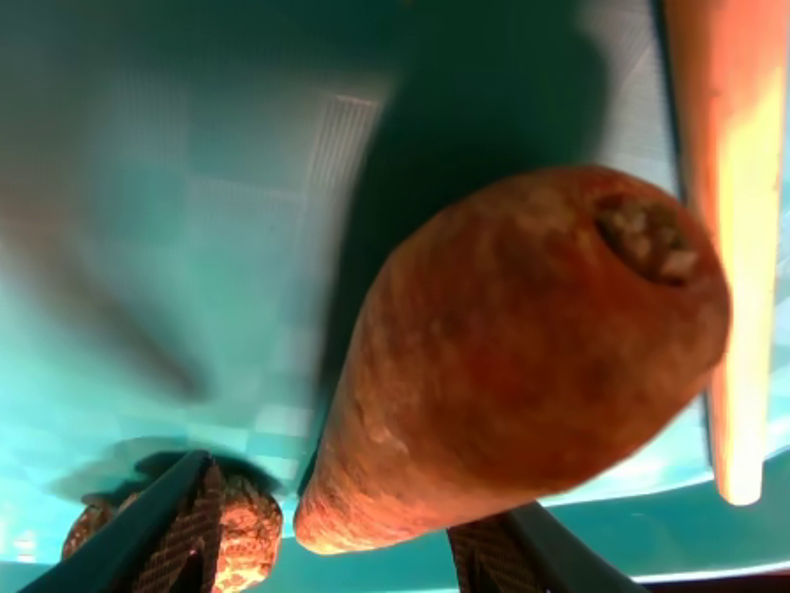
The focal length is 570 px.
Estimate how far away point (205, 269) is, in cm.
7.4
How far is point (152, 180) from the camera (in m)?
0.063
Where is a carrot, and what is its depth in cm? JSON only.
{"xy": [514, 346], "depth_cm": 4.6}
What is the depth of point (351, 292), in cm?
7.6
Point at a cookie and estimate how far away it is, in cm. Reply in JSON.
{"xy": [242, 532], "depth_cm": 11.9}
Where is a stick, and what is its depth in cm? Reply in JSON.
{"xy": [736, 223], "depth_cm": 5.6}
